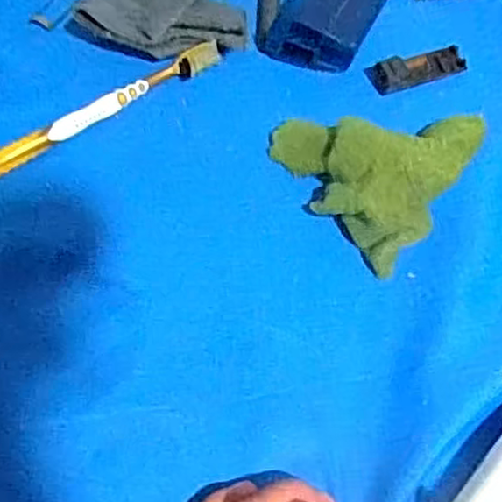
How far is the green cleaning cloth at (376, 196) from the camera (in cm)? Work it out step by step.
Endpoints: (267, 149), (479, 149)
Real size ≈ 11.8 cm
Size in the image = 479 - 267 = 212 px
Focal length ≈ 690 px
Distance = focal length · real size / size in the image = 690 · 11.8 / 212 = 38.4 cm
